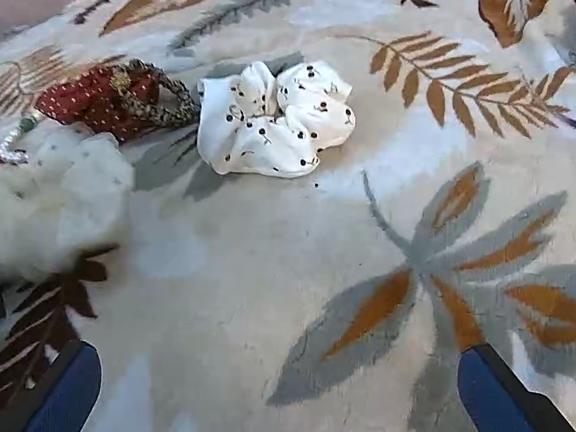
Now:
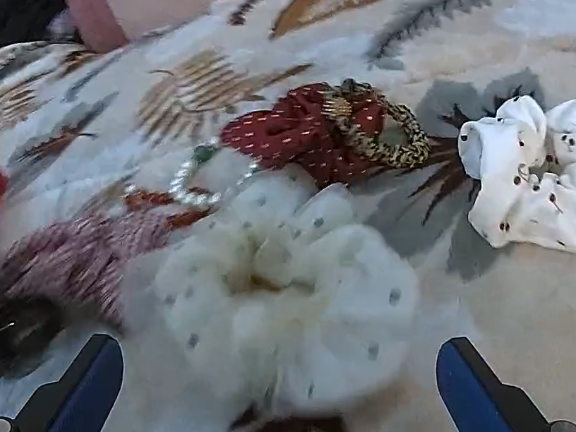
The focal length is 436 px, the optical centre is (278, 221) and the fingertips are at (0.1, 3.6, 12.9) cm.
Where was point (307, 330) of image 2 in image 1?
[55, 210]
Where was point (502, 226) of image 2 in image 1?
[226, 158]
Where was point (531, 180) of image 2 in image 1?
[244, 119]
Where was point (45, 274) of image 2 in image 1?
out of view
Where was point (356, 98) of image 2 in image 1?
[138, 74]
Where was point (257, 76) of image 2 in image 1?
[80, 65]
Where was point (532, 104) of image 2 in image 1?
[262, 67]
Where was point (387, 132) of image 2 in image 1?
[163, 101]
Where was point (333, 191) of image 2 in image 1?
[102, 136]
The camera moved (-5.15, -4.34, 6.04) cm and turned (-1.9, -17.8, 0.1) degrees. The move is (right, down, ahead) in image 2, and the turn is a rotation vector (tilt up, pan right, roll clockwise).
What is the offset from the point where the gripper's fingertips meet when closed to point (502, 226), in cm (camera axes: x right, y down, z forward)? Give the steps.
In image 1: (226, 158)
Lens distortion: too large to triangulate
Depth ≈ 16.5 cm
Right of the camera ≈ 9.3 cm
Down from the camera ≈ 0.2 cm
Offset = (right, down, depth) − fingertips = (9.3, 0.2, 16.5) − (0.1, 3.6, 12.9) = (9.2, -3.4, 3.6) cm
Would the fingertips close on that exact spot? no
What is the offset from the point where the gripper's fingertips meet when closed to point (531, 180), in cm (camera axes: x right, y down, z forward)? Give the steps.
In image 1: (244, 119)
Lens distortion: too large to triangulate
Depth ≈ 15.6 cm
Right of the camera ≈ 10.3 cm
Down from the camera ≈ -1.7 cm
Offset = (right, down, depth) − fingertips = (10.3, -1.7, 15.6) − (0.1, 3.6, 12.9) = (10.2, -5.3, 2.7) cm
Would the fingertips close on that exact spot? no
